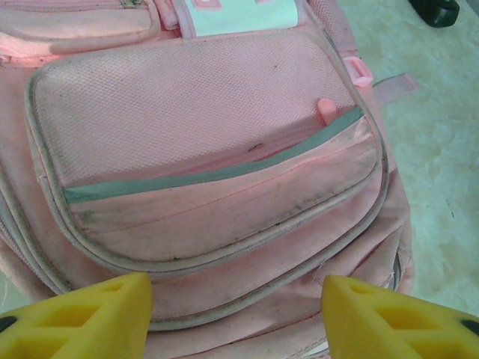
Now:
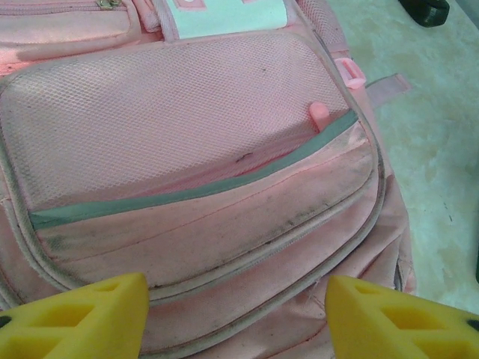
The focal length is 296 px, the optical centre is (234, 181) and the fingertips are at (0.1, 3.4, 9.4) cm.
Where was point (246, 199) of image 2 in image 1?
[257, 185]
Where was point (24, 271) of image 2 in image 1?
[58, 240]
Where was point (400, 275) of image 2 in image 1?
[400, 263]
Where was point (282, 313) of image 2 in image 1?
[288, 291]
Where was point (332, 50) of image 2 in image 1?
[341, 49]
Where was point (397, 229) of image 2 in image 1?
[398, 221]
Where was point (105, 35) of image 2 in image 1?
[128, 31]
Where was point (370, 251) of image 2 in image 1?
[371, 240]
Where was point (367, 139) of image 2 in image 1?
[371, 134]
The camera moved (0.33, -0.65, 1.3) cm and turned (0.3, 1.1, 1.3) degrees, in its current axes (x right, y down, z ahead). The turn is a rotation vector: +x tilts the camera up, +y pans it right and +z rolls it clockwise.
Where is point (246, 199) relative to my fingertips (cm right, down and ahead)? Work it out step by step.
In image 1: (257, 185)
Lens distortion: small
Corrected for the turn = (257, 185) rotated by (-0.3, -1.1, -1.3) degrees = (251, 186)
Disparity in y = 186 - 199 = -13 px
Pixels from centre = 186 - 181 = 5 px
Depth = (focal length * move down - pixels from centre * move ahead) / disparity = (296 * (-0.65) - 5 * 1.3) / (-13) = (-192.4 - 6.5) / (-13) = -198.9 / (-13) = 15.3 cm
Right of the camera = (x - centre x) * depth / focal length = (246 - 234) * 15.3 / 296 = 0.6 cm
Down from the camera = (y - centre y) * depth / focal length = (199 - 181) * 15.3 / 296 = 0.9 cm
From the fingertips = (right, down, depth) - fingertips = (0.6, 0.9, 15.3) - (0.1, 3.4, 9.4) = (0.5, -2.5, 5.9) cm
If I closed now, would that point be between the fingertips? no
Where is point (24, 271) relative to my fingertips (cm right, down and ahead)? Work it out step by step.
In image 1: (58, 240)
Lens distortion: small
Corrected for the turn = (58, 240) rotated by (-0.3, -1.1, -1.3) degrees = (51, 246)
Disparity in x = 51 - 24 = 27 px
Pixels from centre = 51 - 234 = -183 px
Depth = (focal length * move right - pixels from centre * move ahead) / disparity = (296 * 0.33 - (-183) * 1.3) / 27 = (97.68 - (-237.9)) / 27 = 335.58 / 27 = 12.4 cm
Right of the camera ≈ -9.0 cm
Down from the camera ≈ 3.8 cm
From the fingertips = (right, down, depth) - fingertips = (-9.0, 3.8, 12.4) - (0.1, 3.4, 9.4) = (-9.1, 0.4, 3.0) cm
If I closed now, would that point be between the fingertips? no
